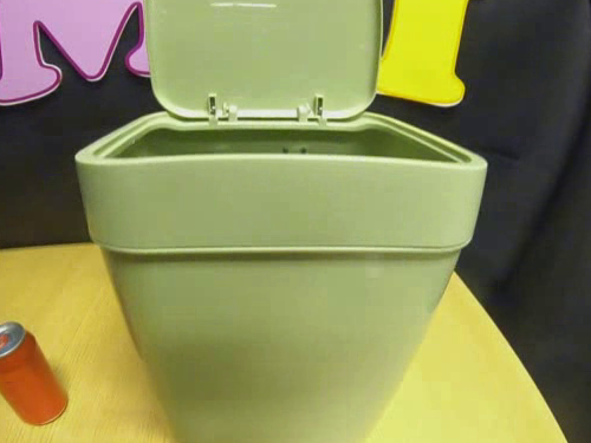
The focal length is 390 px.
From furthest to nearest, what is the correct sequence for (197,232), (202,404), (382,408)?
1. (382,408)
2. (202,404)
3. (197,232)

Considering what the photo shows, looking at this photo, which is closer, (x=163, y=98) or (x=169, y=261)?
(x=169, y=261)

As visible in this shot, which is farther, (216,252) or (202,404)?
(202,404)

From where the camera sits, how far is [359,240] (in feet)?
0.52

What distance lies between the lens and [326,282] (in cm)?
16.8

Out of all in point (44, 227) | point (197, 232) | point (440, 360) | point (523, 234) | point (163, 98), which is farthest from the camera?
point (523, 234)

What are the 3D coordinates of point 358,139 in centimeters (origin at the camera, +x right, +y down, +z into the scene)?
(5.2, -7.7, 30.3)

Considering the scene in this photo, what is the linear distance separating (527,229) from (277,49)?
566mm

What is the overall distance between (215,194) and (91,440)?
30.9 centimetres

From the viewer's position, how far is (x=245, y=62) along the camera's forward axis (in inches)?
11.34

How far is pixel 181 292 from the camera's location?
0.16 meters

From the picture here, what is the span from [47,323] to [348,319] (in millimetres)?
442

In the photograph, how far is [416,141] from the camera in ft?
0.72

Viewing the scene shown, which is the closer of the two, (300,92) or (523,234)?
(300,92)

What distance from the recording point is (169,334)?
177 mm

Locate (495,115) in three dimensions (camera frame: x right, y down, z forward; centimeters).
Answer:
(30.4, -20.0, 49.8)

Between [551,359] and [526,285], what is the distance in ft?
0.53

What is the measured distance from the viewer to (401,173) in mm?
148

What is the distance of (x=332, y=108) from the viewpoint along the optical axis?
0.31m

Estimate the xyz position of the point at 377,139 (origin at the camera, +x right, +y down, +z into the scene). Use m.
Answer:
(0.064, -0.073, 0.285)

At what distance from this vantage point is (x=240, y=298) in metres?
0.17

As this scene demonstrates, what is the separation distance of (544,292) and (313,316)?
60.6cm

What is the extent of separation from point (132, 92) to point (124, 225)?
1.227 feet
